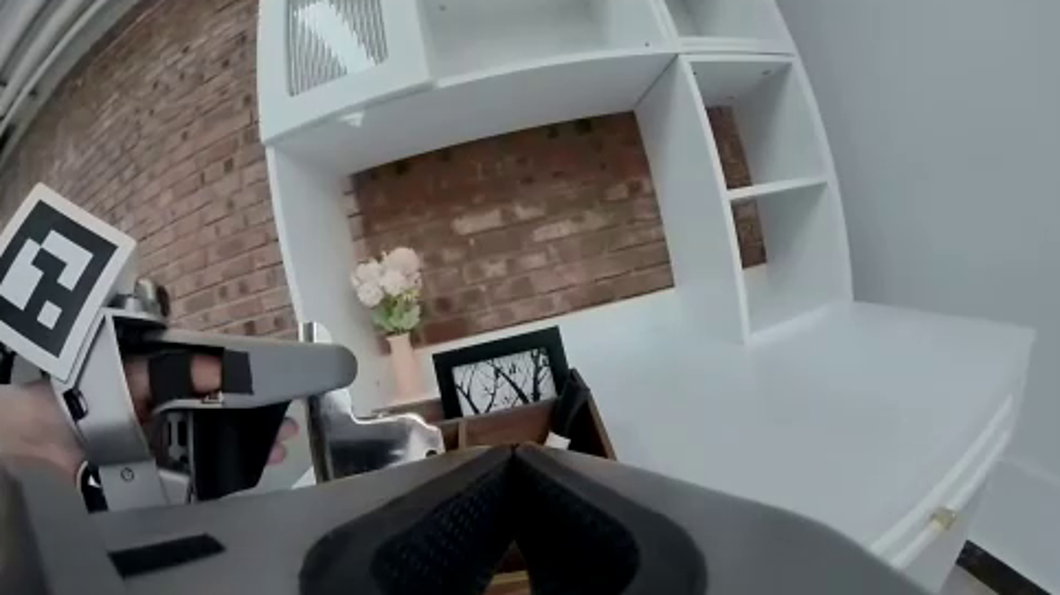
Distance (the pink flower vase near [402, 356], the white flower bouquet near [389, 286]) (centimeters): 17.3
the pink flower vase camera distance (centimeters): 64.4
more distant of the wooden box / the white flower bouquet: white flower bouquet
